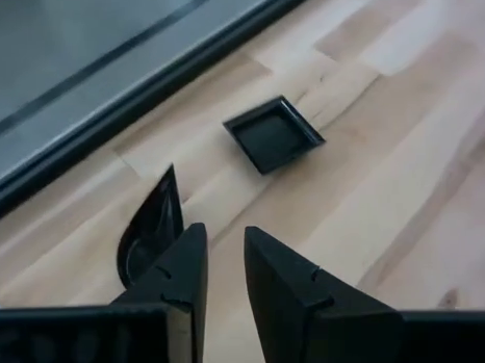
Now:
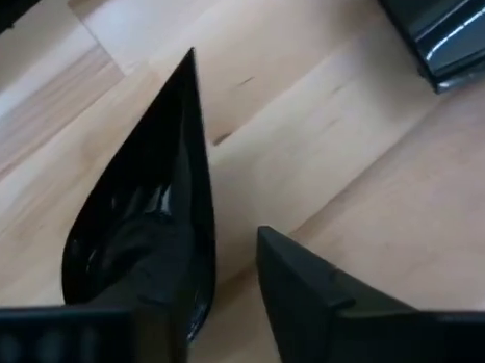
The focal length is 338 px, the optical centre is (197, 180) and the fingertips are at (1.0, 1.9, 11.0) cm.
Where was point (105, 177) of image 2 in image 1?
[134, 220]
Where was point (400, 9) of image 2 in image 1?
[248, 148]
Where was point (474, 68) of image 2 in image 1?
[277, 167]
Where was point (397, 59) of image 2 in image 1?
[251, 166]
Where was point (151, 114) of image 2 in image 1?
[155, 191]
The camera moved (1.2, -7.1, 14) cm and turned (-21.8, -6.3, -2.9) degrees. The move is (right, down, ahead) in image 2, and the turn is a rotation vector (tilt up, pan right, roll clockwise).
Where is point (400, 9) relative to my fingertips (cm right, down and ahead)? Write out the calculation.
In image 1: (248, 148)
Lens distortion: small
With the camera's turn undone = (248, 148) rotated by (21.8, 6.3, 2.9) degrees = (301, 8)
Disparity in x = 301 - 400 = -99 px
Pixels from centre = 301 - 197 = 104 px
Depth = (focal length * move right - pixels from centre * move ahead) / disparity = (338 * 1.2 - 104 * 14) / (-99) = (405.6 - 1456) / (-99) = -1050.4 / (-99) = 10.6 cm
Right of the camera = (x - centre x) * depth / focal length = (400 - 197) * 10.6 / 338 = 6.4 cm
Down from the camera = (y - centre y) * depth / focal length = (9 - 180) * 10.6 / 338 = -5.4 cm
Offset = (right, down, depth) - fingertips = (6.4, -5.4, 10.6) - (1.0, 1.9, 11.0) = (5.4, -7.3, -0.4) cm
If I closed now, would that point be between the fingertips? no
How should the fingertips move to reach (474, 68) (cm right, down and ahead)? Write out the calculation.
In image 1: (277, 167)
Lens distortion: small
With the camera's turn undone = (277, 167) rotated by (21.8, 6.3, 2.9) degrees = (332, 32)
Disparity in x = 332 - 474 = -142 px
Pixels from centre = 332 - 197 = 135 px
Depth = (focal length * move right - pixels from centre * move ahead) / disparity = (338 * 1.2 - 135 * 14) / (-142) = (405.6 - 1890) / (-142) = -1484.4 / (-142) = 10.5 cm
Right of the camera = (x - centre x) * depth / focal length = (474 - 197) * 10.5 / 338 = 8.6 cm
Down from the camera = (y - centre y) * depth / focal length = (68 - 180) * 10.5 / 338 = -3.5 cm
Offset = (right, down, depth) - fingertips = (8.6, -3.5, 10.5) - (1.0, 1.9, 11.0) = (7.6, -5.4, -0.5) cm
If I closed now, would that point be between the fingertips? no
